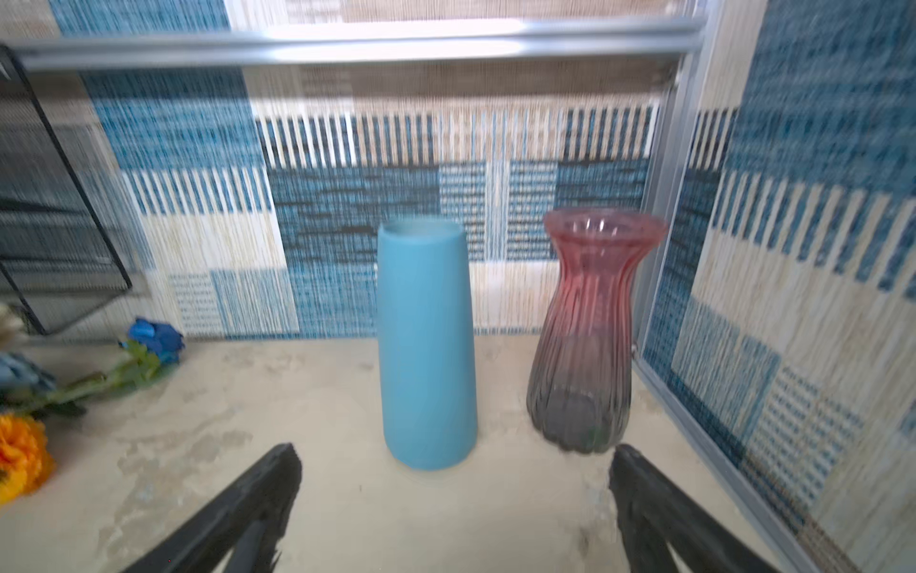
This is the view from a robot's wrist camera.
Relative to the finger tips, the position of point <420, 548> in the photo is lower.
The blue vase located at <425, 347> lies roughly 169 millimetres from the fingertips.
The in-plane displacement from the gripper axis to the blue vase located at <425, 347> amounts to 19 millimetres left and 74 millimetres down.
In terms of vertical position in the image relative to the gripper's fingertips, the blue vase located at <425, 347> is further up.
